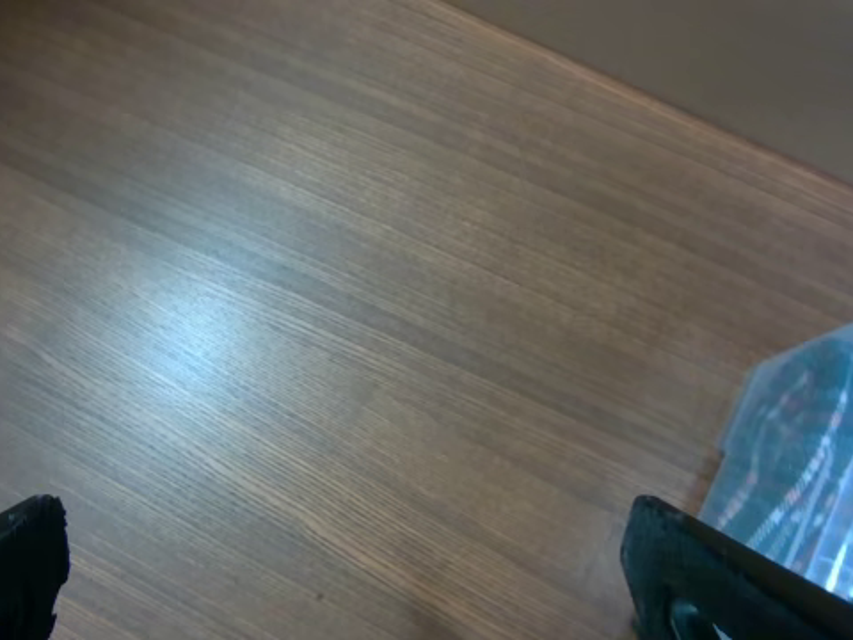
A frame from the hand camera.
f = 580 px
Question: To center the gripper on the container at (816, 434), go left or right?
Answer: right

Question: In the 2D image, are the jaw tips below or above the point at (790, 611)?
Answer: above

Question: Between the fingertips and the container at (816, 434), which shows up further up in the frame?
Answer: the container at (816, 434)

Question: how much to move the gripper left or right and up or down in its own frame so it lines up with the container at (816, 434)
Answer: right: 218 millimeters, then down: 92 millimeters

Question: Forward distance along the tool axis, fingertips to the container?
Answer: about 145 millimeters

